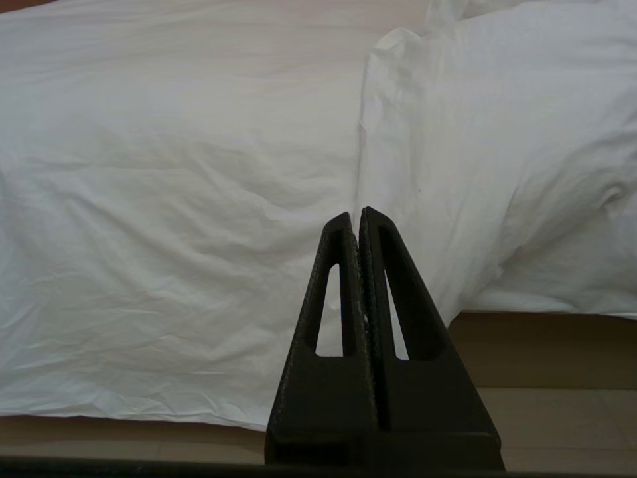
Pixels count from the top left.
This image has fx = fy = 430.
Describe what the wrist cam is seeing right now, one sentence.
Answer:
A closed black two-finger gripper points toward rumpled white bedding that hangs down over a brown edge.
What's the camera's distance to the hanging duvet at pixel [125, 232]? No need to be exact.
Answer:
539 millimeters.
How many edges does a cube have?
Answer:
A cube has 12 edges.
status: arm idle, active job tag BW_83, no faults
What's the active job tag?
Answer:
The active job tag is BW_83.
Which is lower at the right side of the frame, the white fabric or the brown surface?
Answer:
The brown surface, below the fabric
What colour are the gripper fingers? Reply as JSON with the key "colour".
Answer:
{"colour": "black"}
